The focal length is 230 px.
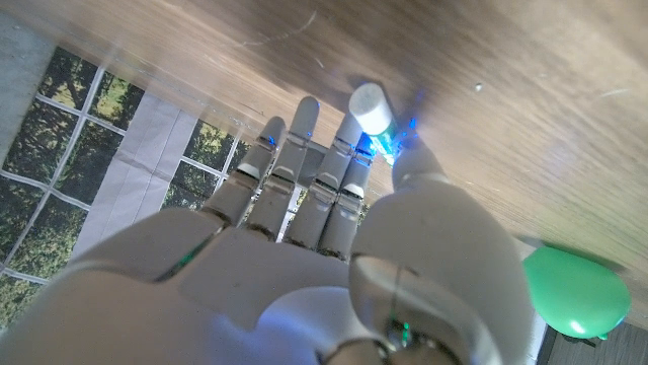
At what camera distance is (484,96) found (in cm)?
9.1

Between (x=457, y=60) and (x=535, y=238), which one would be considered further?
(x=535, y=238)

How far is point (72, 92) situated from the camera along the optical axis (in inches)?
22.96

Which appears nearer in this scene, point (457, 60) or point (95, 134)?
point (457, 60)

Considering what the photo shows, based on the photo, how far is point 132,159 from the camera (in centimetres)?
59.8

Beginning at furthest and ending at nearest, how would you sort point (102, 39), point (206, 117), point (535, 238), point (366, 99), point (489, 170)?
point (206, 117)
point (102, 39)
point (535, 238)
point (489, 170)
point (366, 99)

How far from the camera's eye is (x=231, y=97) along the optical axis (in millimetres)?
269

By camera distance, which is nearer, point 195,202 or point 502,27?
point 502,27

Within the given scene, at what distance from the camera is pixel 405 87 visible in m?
0.108

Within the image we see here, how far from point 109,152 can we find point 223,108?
480mm

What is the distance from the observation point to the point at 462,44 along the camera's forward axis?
0.075 meters

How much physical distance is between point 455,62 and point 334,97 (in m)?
0.080

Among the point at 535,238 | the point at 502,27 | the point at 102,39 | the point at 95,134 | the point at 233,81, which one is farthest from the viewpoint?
the point at 95,134

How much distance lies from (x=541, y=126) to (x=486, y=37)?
0.157 feet

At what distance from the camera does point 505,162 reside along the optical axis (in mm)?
128

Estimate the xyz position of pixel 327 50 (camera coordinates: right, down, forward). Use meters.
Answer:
(0.000, -0.062, 0.109)

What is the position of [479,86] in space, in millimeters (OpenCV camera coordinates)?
(58, -37, 87)

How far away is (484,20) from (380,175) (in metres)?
0.228

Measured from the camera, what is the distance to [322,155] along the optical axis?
0.280 m

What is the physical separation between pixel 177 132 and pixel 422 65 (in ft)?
2.275

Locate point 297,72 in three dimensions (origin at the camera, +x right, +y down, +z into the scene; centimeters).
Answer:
(-1.9, -6.8, 14.2)

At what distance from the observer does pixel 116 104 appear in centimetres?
59.7

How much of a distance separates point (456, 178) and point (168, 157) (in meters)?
0.686
